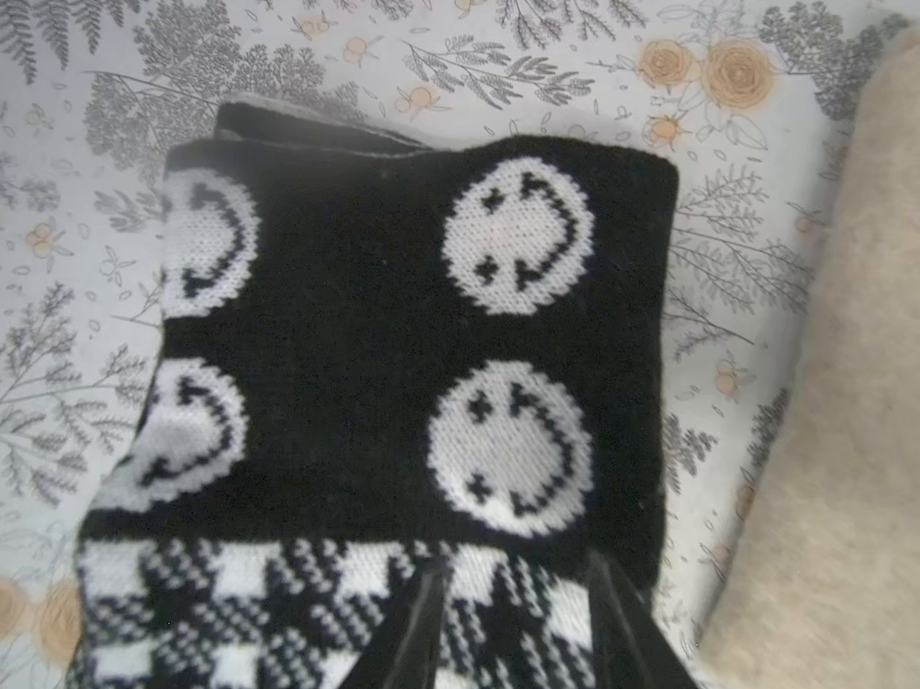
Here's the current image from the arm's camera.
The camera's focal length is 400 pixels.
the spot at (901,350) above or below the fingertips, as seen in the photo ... above
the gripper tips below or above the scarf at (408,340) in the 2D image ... below
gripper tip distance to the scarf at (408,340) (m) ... 0.099
